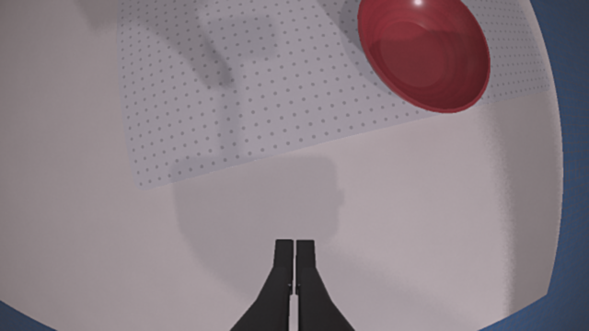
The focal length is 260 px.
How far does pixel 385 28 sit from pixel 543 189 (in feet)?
0.810

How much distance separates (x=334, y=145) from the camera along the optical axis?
0.613 feet

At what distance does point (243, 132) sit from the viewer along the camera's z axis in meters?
0.183

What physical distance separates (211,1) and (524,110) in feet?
1.053

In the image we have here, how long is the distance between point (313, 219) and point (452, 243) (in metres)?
0.128

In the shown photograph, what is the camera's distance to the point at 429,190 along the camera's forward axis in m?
0.189

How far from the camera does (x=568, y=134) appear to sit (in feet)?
2.668

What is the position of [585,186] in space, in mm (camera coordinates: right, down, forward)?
(1754, 125, 823)

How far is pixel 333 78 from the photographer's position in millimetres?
183

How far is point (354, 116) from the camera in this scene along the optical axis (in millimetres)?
184

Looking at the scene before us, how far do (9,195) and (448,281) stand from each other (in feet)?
1.683

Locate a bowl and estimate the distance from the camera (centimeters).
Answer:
[426, 51], 17.9 centimeters

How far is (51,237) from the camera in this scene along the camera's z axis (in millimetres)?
184

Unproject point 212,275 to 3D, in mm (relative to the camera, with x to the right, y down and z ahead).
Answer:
(-66, 89, 187)

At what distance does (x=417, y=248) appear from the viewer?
0.189 m
